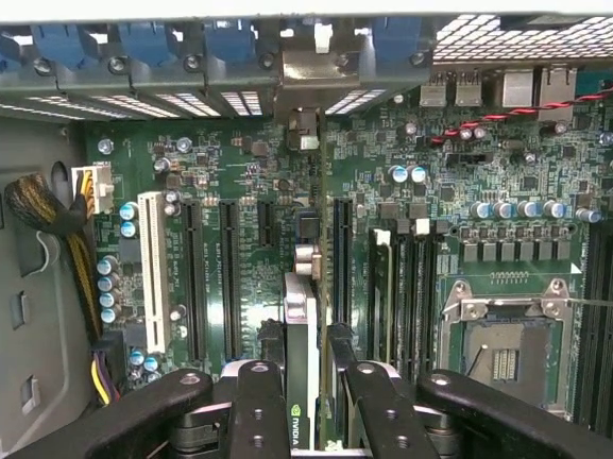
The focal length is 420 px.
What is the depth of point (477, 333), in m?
0.238
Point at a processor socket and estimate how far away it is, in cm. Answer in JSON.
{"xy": [498, 349], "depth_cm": 24.0}
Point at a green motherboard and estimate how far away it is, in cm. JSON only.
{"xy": [249, 177], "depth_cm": 22.7}
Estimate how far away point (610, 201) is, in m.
0.227
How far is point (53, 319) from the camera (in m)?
0.200
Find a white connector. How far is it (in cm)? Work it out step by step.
Location: (153, 269)
Edge pixels: (150, 191), (158, 351)
Size in the image = √((158 - 150)² + (351 - 191)²) = 160 px
Physical size ≈ 8.6 cm
Distance = focal length · physical size / size in the image = 420 · 8.6 / 160 = 22.6 cm
